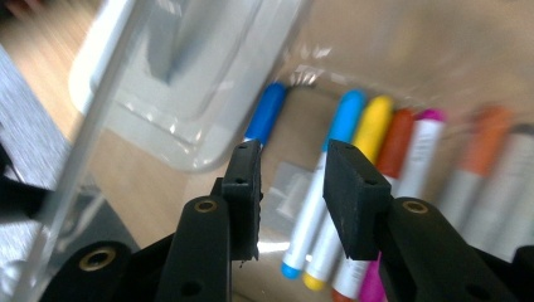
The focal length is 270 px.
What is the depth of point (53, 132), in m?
1.057
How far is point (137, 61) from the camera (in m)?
0.242
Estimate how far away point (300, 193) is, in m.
0.204
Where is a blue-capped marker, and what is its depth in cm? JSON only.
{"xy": [273, 97], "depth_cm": 20.3}
